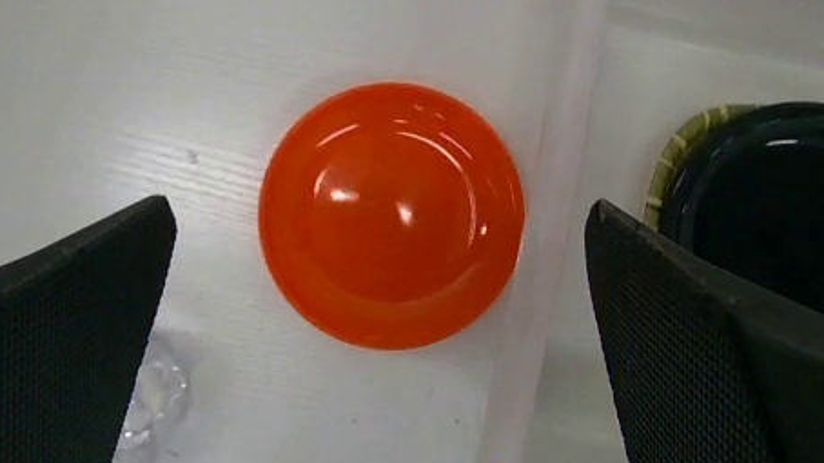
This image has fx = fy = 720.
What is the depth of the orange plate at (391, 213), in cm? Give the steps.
Real span ≈ 15.2 cm
Edges: (391, 82), (391, 349)
Span in the image = 349 − 82 = 267 px
Distance from the camera = focal length × real span ÷ span in the image = 720 × 15.2 ÷ 267 = 41.0 cm
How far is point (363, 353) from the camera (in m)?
0.415
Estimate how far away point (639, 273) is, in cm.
11.2
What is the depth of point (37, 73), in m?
0.422
